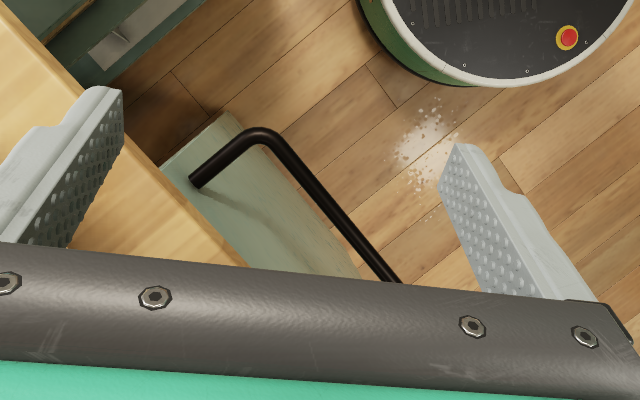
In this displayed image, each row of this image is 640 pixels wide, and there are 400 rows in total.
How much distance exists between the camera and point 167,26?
41.20 inches

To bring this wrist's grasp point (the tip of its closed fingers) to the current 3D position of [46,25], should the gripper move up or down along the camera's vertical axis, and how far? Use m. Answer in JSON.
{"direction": "up", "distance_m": 0.192}

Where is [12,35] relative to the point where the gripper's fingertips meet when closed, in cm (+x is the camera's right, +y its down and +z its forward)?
(-19.3, -8.8, 14.8)

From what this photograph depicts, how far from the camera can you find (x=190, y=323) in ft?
0.22

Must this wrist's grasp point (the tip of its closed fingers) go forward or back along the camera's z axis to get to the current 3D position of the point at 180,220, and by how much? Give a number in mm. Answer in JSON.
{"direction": "forward", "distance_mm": 191}

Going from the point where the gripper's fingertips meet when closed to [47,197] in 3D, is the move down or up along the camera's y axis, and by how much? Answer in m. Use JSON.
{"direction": "down", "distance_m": 0.019}

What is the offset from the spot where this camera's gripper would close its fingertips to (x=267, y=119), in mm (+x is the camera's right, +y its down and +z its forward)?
(-122, -182, 1027)

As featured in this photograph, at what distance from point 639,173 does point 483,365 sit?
1.56 m

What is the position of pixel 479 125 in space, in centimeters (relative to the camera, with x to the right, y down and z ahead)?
(42.3, -19.8, 126.1)

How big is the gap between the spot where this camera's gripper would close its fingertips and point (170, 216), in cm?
21.8

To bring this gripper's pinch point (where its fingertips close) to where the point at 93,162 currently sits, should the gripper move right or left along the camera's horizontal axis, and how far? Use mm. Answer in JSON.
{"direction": "left", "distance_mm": 52}

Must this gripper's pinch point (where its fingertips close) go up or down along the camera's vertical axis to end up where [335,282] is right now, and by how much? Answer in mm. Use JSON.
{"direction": "down", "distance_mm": 34}

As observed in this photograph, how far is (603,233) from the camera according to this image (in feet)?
4.55

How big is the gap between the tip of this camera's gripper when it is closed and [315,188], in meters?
0.27

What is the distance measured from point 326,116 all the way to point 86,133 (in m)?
1.10

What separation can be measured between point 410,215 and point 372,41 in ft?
1.53

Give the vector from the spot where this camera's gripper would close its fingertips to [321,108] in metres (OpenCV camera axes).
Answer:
(0.013, -0.211, 1.036)

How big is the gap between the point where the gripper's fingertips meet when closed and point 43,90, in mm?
245

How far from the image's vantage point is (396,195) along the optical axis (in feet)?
4.20

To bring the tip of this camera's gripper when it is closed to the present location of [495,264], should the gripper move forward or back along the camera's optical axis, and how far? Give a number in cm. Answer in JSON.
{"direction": "back", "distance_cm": 3.3}
